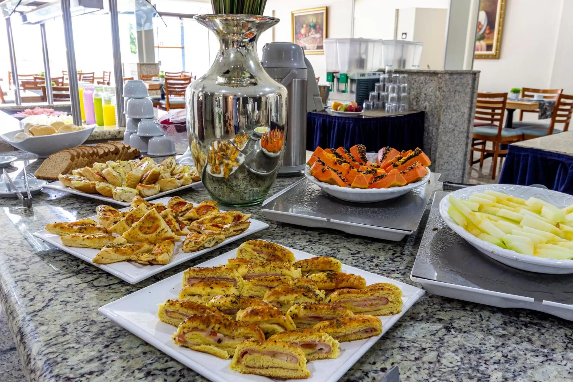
From where this photo was taken, how far away is the stainless steel tray at [350, 213]? Answer in a sentence.
The stainless steel tray at [350, 213] has a depth from the camera of 128cm.
depth of the white rectangular platter at [140, 269]
Answer in a sentence.
From the lens, the white rectangular platter at [140, 269] is about 105cm away.
Give me the range from the camera to the ham and cheese roll slice at [215, 334]. Answer in a sentence.
Relative to the camera, the ham and cheese roll slice at [215, 334] sits at a depth of 86cm.
Identify whichever of the white oval bowl at [367, 192] and point [370, 303] lies farther from the camera. Answer in a sentence.
Looking at the white oval bowl at [367, 192] and point [370, 303], the one further back is the white oval bowl at [367, 192].
Which of point [323, 268] and the white bowl of papaya slices at [367, 173] is at the front, depth-wise? Answer in a sentence.
Between point [323, 268] and the white bowl of papaya slices at [367, 173], the lens is nearest to point [323, 268].
Depth comparison between point [479, 305] and the silver metal vase: which is farther? Answer in a sentence.
When point [479, 305] and the silver metal vase are compared by camera distance, the farther is the silver metal vase.
